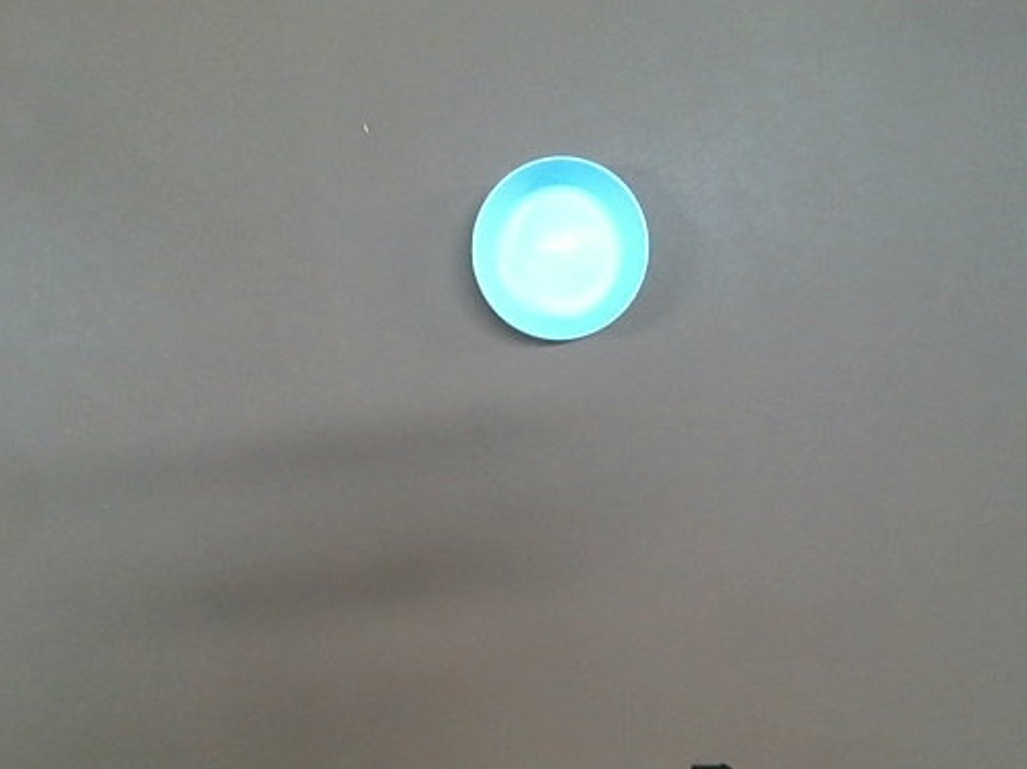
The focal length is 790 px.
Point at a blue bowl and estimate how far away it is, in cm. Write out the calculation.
Pixel: (561, 242)
Opposite edges: (560, 156), (560, 340)
Span in pixels = 340 - 156 = 184 px
Real span ≈ 12.5 cm
Depth = focal length × real span / span in pixels = 790 × 12.5 / 184 = 53.7 cm
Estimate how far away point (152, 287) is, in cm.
59.0
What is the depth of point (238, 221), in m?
0.577
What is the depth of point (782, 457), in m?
0.605
